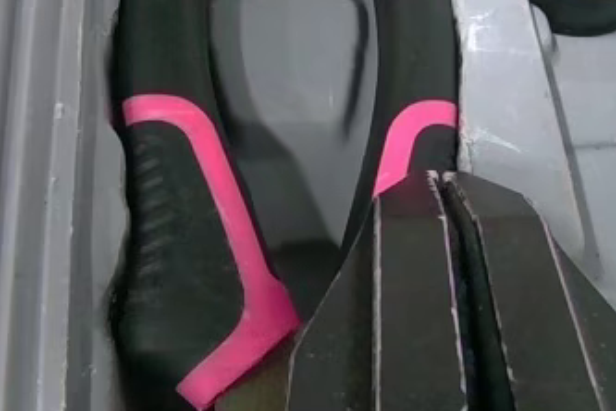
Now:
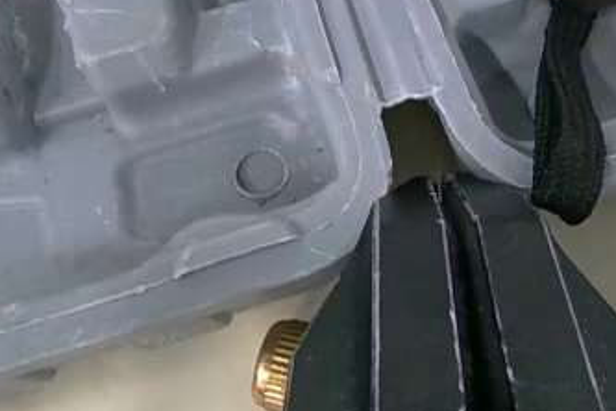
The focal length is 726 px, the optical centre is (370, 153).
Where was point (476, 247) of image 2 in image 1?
on the gripper
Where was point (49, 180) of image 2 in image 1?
out of view
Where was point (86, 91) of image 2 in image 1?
out of view
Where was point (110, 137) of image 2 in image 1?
out of view
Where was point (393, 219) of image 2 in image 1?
on the gripper
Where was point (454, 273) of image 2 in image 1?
on the gripper
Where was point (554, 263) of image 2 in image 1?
on the gripper
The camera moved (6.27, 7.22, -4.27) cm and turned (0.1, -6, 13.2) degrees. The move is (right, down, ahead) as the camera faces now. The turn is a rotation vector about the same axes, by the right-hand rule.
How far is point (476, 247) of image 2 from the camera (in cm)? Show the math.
Same point in image 1: it moves with the camera, so can't triangulate
Depth by eye ≈ 8.1 cm
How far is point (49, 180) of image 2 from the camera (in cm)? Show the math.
Same point in image 1: out of view, so can't triangulate
Depth by eye ≈ 11.7 cm
